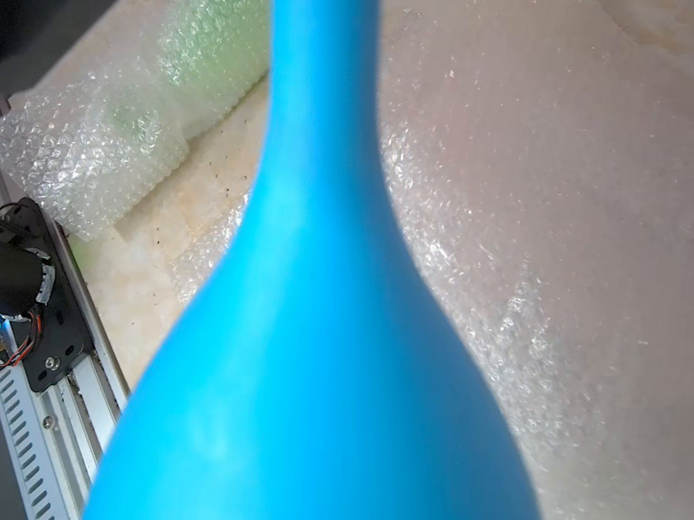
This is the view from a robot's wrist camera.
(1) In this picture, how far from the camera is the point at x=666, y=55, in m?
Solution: around 0.309 m
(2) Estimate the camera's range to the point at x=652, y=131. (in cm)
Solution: around 29.6 cm
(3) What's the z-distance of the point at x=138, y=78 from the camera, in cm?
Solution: around 30.8 cm
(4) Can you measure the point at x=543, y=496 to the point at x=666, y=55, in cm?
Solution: around 29.1 cm
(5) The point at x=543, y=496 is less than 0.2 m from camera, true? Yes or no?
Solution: no
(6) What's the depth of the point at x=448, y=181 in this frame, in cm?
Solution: around 31.6 cm
